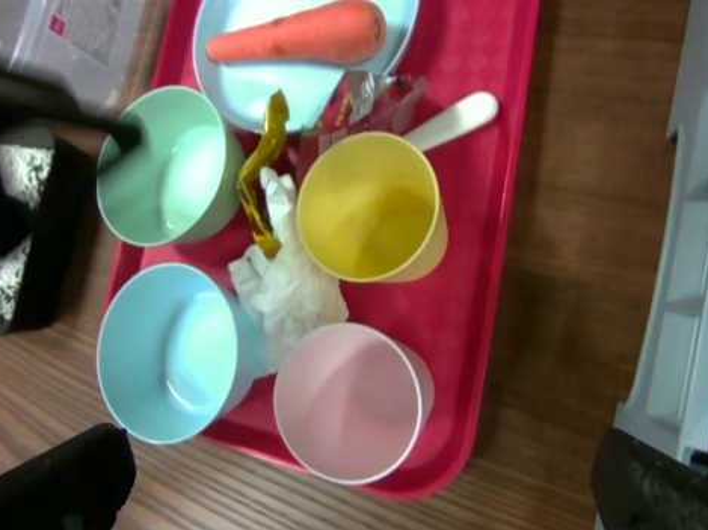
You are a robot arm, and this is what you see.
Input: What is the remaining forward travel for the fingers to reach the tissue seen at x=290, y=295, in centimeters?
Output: roughly 19.1 centimeters
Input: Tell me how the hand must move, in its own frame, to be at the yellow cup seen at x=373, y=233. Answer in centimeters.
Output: right 0.9 centimeters, down 3.9 centimeters, forward 22.8 centimeters
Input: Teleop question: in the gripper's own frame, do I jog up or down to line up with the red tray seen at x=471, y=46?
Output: up
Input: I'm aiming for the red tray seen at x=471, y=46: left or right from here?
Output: right
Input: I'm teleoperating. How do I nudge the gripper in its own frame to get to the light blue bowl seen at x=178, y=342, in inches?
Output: left 5.5 inches, down 5.4 inches, forward 9.8 inches
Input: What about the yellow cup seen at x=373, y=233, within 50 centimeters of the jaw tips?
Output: yep
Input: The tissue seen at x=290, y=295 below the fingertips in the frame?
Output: nope
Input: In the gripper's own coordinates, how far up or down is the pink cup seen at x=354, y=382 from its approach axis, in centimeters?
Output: down 12.0 centimeters
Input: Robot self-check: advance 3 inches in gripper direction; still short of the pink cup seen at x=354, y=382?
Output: yep
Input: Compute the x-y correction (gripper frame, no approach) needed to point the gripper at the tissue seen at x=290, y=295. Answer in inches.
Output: left 1.6 inches, down 2.6 inches
